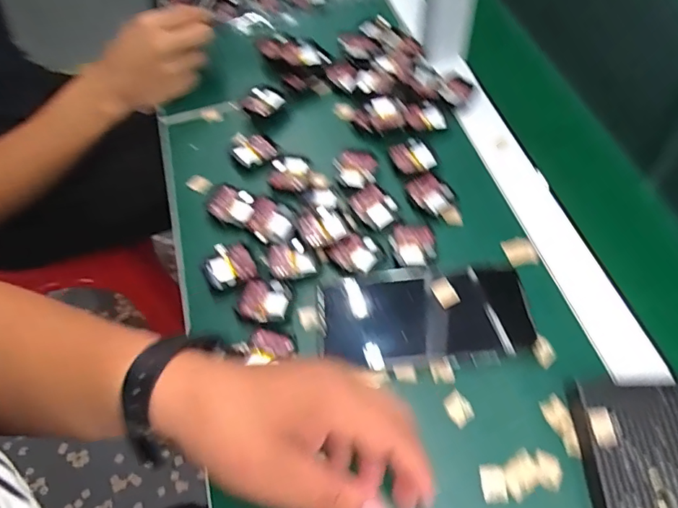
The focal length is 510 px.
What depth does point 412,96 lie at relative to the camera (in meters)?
0.532

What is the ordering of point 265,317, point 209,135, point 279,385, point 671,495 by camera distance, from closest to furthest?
1. point 279,385
2. point 671,495
3. point 265,317
4. point 209,135

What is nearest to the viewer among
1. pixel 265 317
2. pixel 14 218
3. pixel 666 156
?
pixel 265 317

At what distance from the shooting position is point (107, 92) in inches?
22.32

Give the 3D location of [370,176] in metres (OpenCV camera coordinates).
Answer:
(0.030, -0.073, 0.480)

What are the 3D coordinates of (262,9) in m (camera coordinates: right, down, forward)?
(-0.097, -0.310, 0.648)

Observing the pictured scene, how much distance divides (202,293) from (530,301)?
268 mm

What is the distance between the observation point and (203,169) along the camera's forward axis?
51.0 centimetres

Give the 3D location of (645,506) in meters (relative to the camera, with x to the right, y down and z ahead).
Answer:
(0.189, 0.156, 0.308)

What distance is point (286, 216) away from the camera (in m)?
0.454

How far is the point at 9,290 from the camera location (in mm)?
358

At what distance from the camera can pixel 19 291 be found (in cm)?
35.9

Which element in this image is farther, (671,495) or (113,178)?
(113,178)

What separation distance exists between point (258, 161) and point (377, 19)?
235 millimetres

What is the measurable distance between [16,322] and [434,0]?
474mm

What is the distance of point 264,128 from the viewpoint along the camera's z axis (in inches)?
21.33

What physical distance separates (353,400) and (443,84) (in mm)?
390

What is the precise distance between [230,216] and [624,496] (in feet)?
1.210

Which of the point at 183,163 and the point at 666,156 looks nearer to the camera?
the point at 183,163

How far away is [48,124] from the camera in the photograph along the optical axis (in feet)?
1.860

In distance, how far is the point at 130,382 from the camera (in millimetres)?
283

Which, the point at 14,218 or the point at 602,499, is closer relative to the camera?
the point at 602,499

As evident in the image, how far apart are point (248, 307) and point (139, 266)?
449 mm
